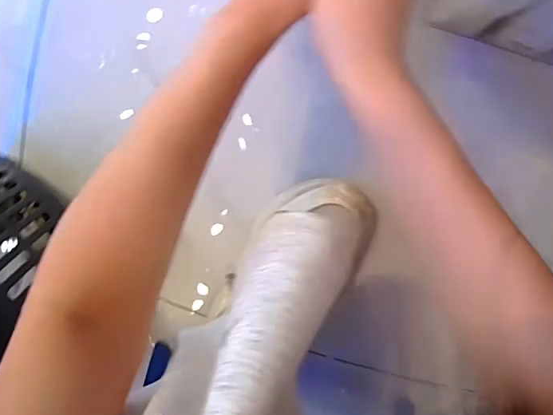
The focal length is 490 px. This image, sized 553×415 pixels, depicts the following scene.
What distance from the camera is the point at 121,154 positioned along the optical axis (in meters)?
0.26

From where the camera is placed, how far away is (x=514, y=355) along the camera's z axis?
0.712 feet

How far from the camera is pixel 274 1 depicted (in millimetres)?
286

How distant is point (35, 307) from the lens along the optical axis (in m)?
0.23

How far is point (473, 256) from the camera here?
22.9 cm

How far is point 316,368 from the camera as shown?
2.008ft

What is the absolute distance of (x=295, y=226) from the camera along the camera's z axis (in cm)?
28.6

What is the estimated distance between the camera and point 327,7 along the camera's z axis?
261mm

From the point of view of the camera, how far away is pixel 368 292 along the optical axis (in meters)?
0.54

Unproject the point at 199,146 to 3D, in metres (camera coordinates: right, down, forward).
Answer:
(-0.044, -0.034, 0.279)
